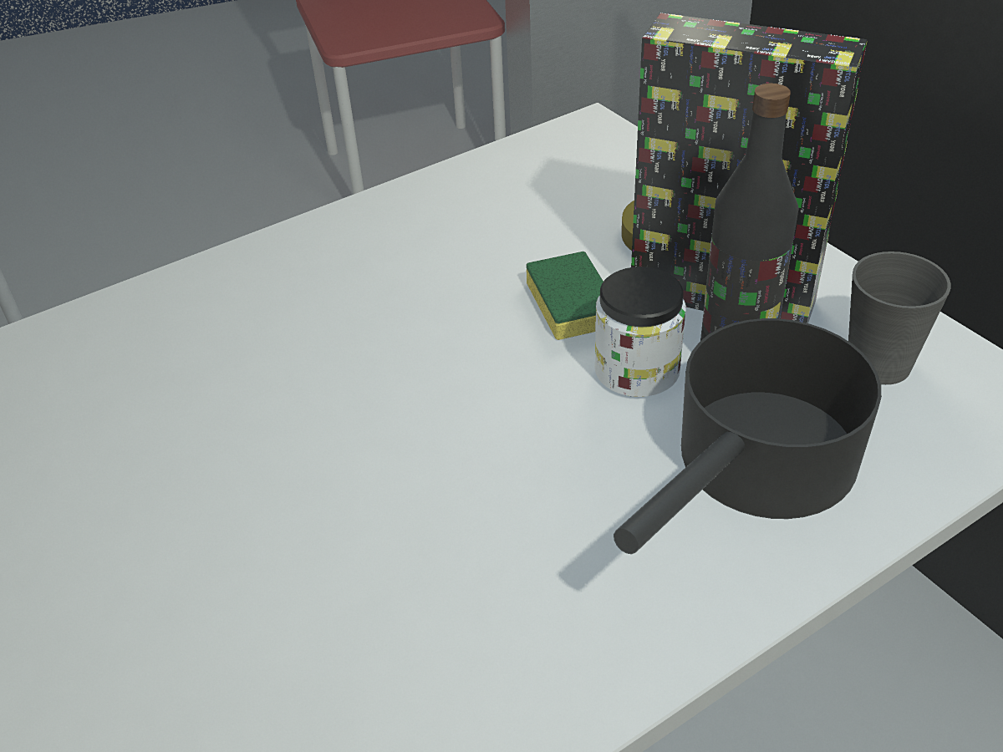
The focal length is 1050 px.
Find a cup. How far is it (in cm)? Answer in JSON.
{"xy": [890, 323], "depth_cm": 99.8}
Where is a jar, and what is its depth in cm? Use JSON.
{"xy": [639, 331], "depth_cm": 100.2}
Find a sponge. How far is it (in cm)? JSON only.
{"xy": [566, 292], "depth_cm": 114.9}
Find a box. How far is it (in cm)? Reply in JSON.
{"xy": [712, 135], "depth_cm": 102.0}
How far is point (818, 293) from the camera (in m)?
1.18
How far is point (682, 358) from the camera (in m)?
1.10
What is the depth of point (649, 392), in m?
1.05
